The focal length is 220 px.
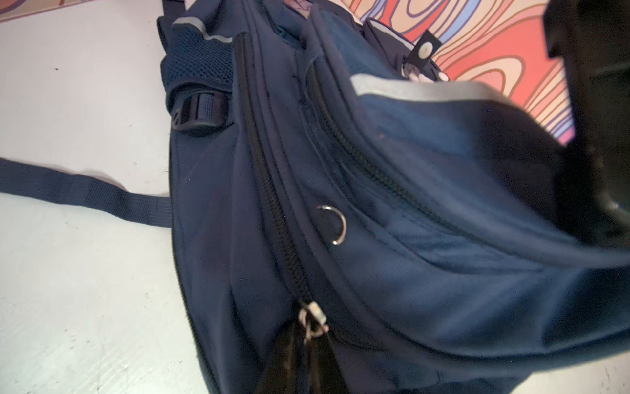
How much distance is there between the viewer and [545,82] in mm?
338

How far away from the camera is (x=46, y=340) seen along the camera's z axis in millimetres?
149

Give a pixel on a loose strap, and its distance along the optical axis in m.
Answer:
(85, 191), 0.177 m

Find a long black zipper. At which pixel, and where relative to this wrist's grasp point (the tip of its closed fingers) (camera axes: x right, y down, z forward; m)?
(269, 191), offset (-0.014, -0.052, 0.005)

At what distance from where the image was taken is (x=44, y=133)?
0.609ft

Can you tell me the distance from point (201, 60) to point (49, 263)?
0.587ft

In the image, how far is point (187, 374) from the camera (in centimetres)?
16.8

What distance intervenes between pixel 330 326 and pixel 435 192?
0.07 m

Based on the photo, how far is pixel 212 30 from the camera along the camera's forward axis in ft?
0.58

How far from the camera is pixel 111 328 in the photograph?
0.16 metres

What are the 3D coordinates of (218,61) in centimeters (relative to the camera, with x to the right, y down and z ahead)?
(-6.1, -9.1, 15.9)

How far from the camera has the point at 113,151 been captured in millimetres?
198

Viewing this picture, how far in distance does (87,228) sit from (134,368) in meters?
0.11

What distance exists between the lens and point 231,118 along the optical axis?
5.80 inches

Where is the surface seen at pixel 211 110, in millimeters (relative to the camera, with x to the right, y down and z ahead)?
(-62, -54, 150)

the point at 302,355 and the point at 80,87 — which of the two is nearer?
the point at 302,355

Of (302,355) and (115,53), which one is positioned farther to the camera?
(115,53)

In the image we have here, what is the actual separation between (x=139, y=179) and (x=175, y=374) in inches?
5.99

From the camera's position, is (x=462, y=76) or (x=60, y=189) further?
(x=462, y=76)
